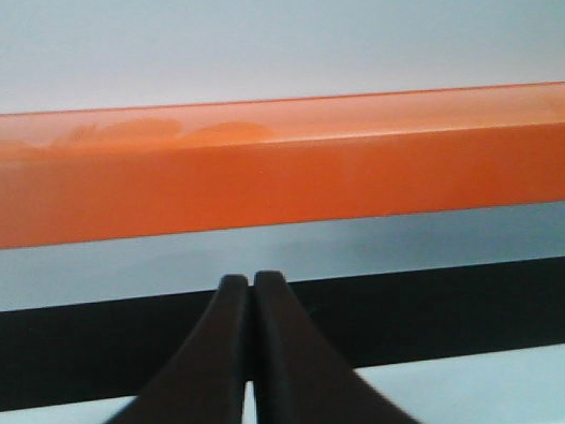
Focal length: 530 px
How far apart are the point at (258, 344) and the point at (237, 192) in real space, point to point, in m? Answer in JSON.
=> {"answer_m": 0.04}
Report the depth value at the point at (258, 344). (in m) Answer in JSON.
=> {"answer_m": 0.10}
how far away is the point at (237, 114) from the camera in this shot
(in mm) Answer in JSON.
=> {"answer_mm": 134}
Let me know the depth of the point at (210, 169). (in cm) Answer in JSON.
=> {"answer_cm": 12}
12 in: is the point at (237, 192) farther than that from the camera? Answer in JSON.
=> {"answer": false}
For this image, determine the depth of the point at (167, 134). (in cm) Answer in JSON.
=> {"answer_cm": 12}
